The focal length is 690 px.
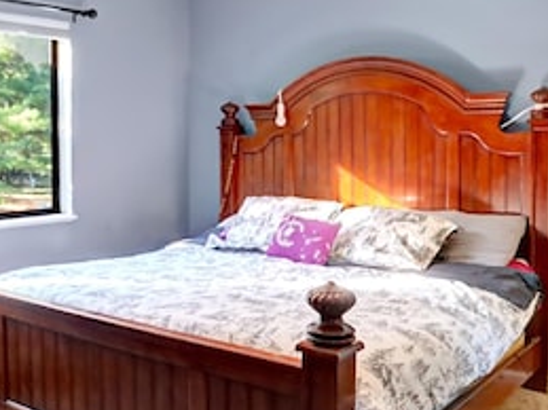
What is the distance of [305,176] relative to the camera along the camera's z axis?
4472mm

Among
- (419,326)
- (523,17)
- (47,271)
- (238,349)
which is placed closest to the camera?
(238,349)

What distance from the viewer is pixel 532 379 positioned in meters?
3.85

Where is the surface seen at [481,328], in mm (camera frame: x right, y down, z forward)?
(793, 470, 2869)

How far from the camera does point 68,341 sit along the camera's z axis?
266 cm

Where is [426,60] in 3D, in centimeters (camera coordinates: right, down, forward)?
(87, -86, 410)

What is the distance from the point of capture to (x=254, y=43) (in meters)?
4.77

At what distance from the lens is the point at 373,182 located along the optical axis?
4204mm

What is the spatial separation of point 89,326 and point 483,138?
235 cm

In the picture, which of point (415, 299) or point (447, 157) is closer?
point (415, 299)

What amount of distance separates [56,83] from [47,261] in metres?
1.12

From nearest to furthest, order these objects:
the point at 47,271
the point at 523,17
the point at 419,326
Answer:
1. the point at 419,326
2. the point at 47,271
3. the point at 523,17

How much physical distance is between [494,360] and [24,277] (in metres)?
2.02

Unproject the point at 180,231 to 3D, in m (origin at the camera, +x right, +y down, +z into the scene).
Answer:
(-0.71, 0.19, 5.18)

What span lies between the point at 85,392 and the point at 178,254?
132 centimetres

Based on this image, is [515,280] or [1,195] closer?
[515,280]

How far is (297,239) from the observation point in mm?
3706

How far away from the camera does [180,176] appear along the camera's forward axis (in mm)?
5108

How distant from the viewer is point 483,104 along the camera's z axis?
3.82 meters

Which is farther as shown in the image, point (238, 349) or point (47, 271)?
point (47, 271)

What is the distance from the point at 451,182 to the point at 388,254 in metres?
0.69

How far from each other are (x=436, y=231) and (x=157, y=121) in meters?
2.17

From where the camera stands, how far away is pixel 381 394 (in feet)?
7.24
